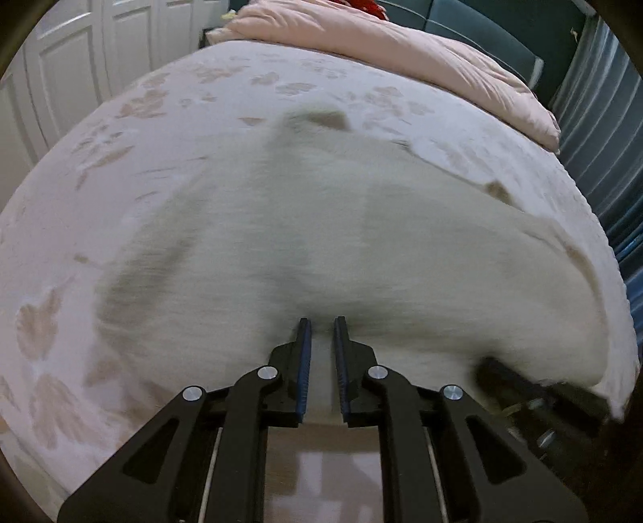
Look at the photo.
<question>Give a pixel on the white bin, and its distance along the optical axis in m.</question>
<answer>This image doesn't seem to have a white bin in it.</answer>
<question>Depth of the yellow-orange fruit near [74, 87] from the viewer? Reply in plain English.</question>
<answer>I don't see the yellow-orange fruit anywhere in the frame.</answer>
<question>what depth is the bed near [133, 133] at
Reply in plain English.</question>
<answer>About 0.198 m.</answer>
